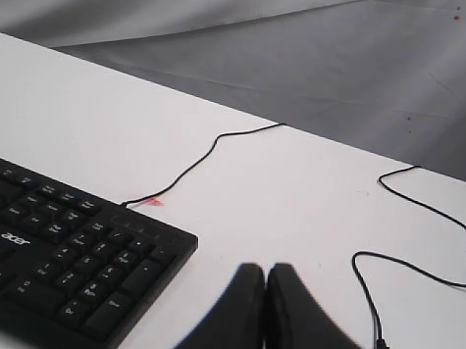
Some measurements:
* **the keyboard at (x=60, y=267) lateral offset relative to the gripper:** Left 14 cm.
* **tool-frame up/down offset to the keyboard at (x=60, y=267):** Down 10 cm.
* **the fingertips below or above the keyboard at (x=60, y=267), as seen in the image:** Below.
